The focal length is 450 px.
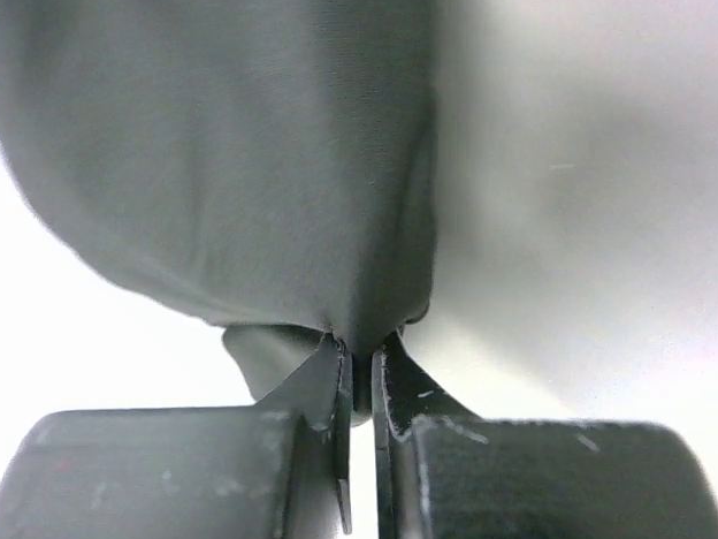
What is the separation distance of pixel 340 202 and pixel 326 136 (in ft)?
0.073

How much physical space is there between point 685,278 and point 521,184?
54 mm

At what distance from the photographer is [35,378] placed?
10.95 inches

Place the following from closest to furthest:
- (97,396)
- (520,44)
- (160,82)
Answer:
(520,44) < (160,82) < (97,396)

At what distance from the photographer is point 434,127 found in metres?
0.160

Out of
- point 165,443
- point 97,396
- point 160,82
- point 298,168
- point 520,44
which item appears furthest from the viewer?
point 97,396

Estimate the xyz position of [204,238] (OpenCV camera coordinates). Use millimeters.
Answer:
(-61, -12, 178)

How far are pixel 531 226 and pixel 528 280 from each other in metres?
0.021

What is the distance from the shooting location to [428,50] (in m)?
0.150

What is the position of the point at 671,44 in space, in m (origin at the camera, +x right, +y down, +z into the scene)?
(0.073, -0.052, 0.103)

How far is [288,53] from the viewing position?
0.149m

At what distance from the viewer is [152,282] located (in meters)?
0.203

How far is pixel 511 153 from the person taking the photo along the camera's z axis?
0.148 meters

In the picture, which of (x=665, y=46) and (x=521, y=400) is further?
(x=521, y=400)

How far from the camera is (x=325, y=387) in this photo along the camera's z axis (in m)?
0.088

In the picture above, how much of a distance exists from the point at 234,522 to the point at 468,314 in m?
0.175

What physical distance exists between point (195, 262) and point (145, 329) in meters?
0.154

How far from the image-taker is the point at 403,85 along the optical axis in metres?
0.146

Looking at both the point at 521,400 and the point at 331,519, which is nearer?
the point at 331,519

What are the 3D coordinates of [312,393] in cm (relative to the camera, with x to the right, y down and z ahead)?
(-0.9, 2.3, 8.4)

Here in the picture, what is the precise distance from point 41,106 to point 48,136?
0.012 metres

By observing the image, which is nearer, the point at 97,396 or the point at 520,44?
the point at 520,44

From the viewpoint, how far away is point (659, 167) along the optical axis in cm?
11.4
